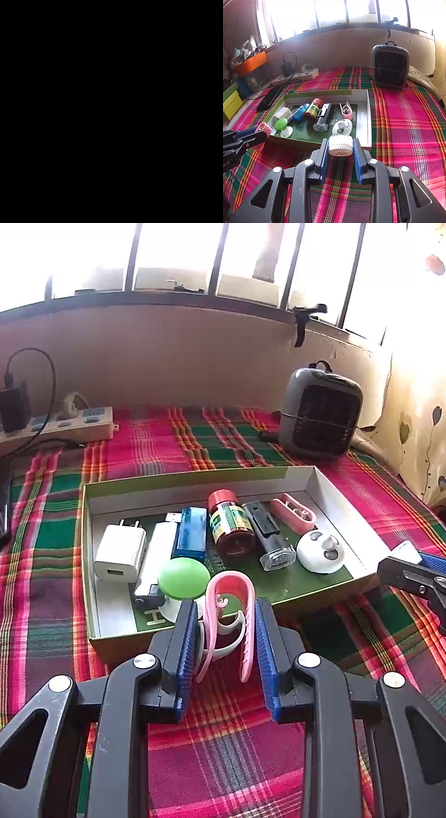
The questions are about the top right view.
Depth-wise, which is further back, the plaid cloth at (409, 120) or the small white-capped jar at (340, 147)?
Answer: It's the plaid cloth.
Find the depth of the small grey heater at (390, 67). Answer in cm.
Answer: The depth is 25.6 centimetres.
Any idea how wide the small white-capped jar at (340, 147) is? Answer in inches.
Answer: Best guess: 1.0 inches.
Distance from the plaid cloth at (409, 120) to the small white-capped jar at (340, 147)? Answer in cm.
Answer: It's about 18.6 centimetres.
